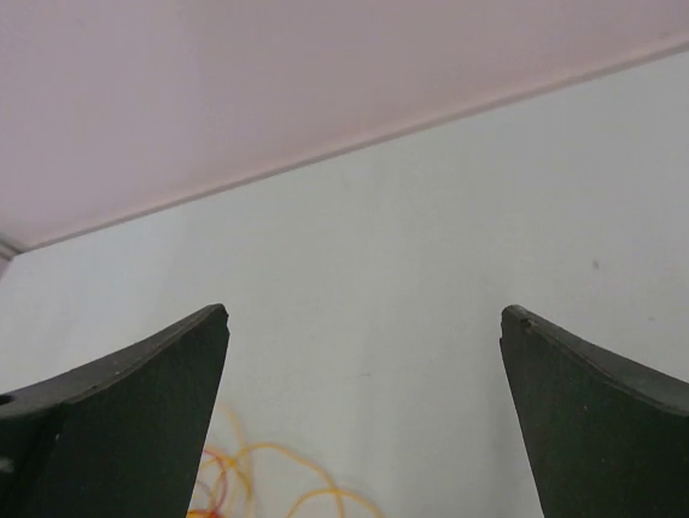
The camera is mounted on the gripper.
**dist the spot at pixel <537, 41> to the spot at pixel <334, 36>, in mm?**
approx. 221 mm

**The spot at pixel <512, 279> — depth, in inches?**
approx. 15.6 in

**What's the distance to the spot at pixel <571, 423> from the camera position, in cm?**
approx. 9.6 cm

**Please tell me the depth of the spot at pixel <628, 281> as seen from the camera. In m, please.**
approx. 0.350 m

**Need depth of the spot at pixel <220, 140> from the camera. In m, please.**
approx. 0.648 m

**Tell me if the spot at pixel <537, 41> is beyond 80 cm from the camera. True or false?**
false

